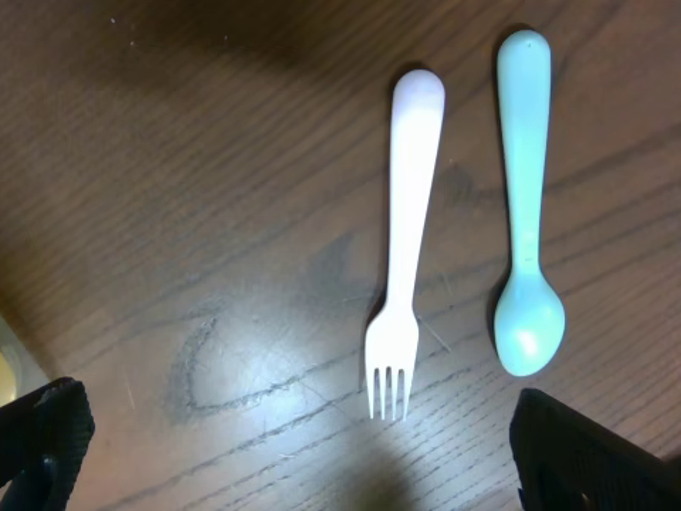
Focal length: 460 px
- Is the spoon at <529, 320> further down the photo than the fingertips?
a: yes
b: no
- b: no
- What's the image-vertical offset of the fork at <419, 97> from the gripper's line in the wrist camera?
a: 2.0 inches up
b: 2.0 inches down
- a: 2.0 inches up
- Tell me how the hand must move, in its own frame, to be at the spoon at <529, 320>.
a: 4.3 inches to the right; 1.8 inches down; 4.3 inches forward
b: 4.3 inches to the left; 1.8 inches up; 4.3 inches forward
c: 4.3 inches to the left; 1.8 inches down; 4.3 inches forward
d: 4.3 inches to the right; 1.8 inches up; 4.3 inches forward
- a: 4.3 inches to the right; 1.8 inches down; 4.3 inches forward
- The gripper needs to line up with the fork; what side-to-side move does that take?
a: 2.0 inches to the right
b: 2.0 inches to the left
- a: 2.0 inches to the right
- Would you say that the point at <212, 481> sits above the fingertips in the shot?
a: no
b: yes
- a: no
